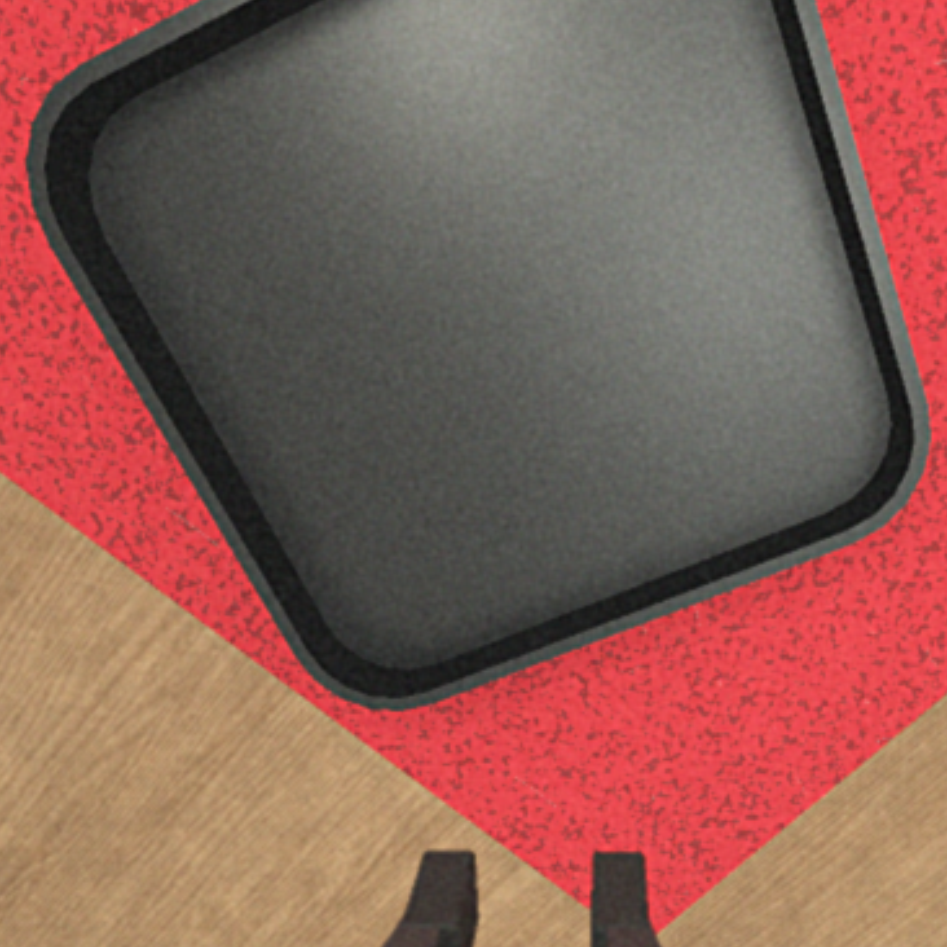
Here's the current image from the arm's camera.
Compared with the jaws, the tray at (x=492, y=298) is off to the left.
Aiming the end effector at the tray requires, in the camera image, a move up.
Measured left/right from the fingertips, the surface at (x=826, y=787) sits 12.9 centimetres right.
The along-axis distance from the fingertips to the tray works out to 27.5 centimetres.
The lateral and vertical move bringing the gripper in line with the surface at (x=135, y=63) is 15.8 centimetres left and 16.0 centimetres up.
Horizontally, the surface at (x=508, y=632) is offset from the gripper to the left.
